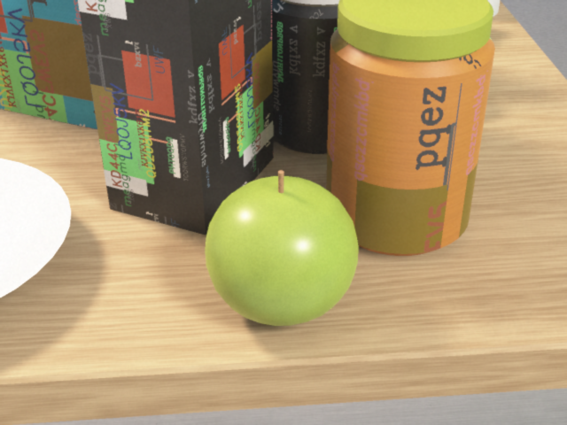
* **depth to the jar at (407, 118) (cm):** 37
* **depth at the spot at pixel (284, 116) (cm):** 50
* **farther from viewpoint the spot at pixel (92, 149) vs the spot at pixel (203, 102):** spot at pixel (92, 149)
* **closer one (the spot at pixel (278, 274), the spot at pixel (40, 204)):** spot at pixel (278, 274)
